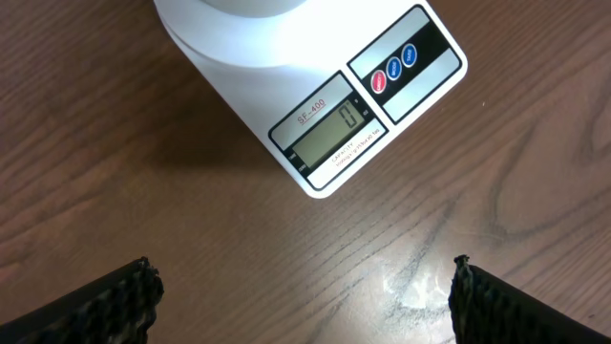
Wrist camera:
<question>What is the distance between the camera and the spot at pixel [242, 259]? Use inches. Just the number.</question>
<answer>9</answer>
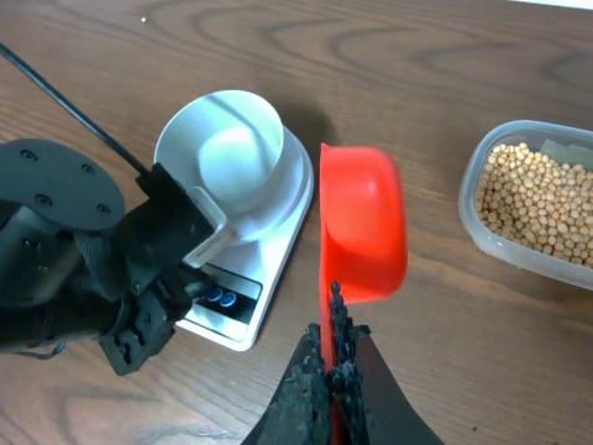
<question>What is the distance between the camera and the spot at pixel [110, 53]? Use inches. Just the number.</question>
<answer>22</answer>
